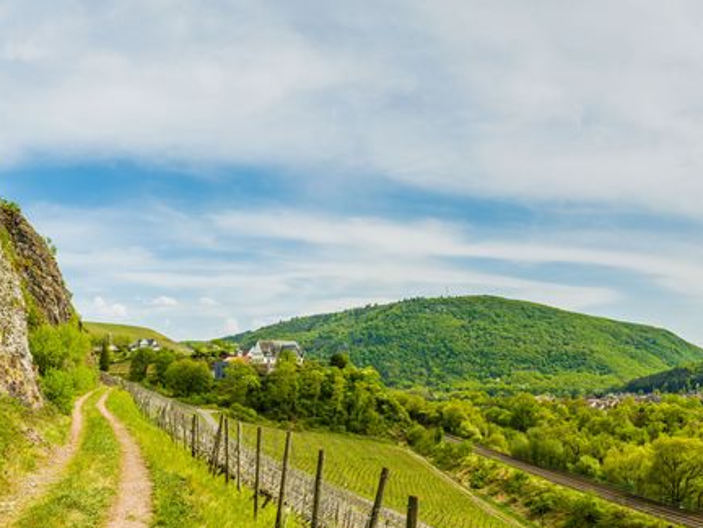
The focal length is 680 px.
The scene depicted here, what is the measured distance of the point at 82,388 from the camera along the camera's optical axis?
68.1 m

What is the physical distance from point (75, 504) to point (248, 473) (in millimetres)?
23367

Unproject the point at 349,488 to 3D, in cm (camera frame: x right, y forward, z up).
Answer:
(-9, 7205, -2406)

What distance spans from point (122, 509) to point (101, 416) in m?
30.4

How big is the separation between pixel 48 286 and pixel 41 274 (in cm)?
154

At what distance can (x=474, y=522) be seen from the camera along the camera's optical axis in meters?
75.0

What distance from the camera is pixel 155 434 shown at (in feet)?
143

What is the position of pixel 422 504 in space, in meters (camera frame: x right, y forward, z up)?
(8.17, 75.49, -27.19)

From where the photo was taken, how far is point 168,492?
2210cm

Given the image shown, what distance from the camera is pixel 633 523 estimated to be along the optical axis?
72886 mm

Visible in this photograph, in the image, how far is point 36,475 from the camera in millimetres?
24596

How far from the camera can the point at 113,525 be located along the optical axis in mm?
18156

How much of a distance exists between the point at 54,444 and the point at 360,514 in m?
26.3

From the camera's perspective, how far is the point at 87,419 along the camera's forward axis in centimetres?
4552

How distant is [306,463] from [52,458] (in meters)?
52.5

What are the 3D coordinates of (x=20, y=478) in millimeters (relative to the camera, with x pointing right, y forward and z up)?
(-11195, 23349, -7298)

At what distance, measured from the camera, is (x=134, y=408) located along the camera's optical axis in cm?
6458

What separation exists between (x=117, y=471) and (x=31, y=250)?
6133 centimetres
